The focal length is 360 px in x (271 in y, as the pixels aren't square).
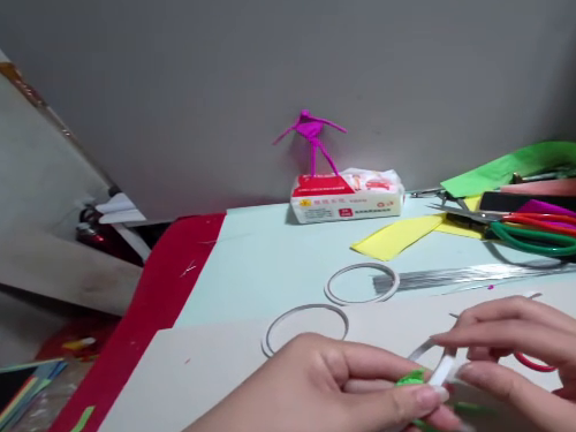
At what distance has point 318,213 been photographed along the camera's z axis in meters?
0.559

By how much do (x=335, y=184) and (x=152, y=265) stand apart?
1.009 ft

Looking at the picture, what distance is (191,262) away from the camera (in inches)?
21.35

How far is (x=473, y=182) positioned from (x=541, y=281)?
0.278 meters

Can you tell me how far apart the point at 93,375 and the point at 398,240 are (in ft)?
1.233

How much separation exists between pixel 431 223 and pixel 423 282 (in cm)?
14.7

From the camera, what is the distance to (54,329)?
5.197 ft

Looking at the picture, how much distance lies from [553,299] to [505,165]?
35.2 cm

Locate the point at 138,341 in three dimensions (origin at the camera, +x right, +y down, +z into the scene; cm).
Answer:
(-15.0, 17.6, 41.1)

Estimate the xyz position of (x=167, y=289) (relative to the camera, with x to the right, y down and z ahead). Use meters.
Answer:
(-0.145, 0.126, 0.499)

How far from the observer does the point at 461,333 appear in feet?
0.548

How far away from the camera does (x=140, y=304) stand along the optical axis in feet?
1.610

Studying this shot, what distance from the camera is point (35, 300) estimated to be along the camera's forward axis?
1.499 metres

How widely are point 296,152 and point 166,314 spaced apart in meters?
0.349

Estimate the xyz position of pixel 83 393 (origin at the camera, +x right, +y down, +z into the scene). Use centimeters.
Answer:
(-18.2, 21.8, 37.0)

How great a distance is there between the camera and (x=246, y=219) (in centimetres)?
62.0

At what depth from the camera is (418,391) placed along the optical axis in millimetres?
156

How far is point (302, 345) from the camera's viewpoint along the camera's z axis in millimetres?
175
